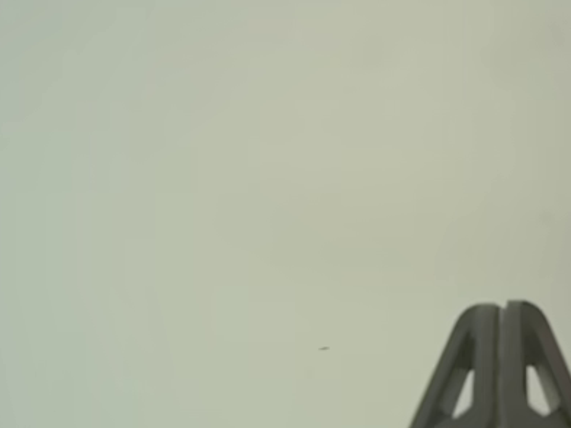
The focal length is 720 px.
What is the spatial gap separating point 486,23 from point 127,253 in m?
0.345

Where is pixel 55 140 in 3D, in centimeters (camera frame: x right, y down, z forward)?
(-16.9, -5.6, 63.8)

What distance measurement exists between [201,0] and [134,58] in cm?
6.8

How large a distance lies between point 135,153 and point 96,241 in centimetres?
8.4

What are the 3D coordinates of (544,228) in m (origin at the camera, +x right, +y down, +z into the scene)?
(0.224, 0.012, 0.610)

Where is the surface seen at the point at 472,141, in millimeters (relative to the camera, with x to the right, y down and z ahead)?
(154, -63, 598)

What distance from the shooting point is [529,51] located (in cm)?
56.1

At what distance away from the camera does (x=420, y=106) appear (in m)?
0.595

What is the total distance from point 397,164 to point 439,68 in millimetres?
86

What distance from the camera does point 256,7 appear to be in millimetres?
581

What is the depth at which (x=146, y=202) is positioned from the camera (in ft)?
2.072

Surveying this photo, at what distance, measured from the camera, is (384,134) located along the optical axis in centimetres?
59.7

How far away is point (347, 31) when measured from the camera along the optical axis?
1.913ft

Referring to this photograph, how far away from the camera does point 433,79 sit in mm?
586

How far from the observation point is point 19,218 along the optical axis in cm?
66.4

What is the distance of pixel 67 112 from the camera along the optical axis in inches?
24.82
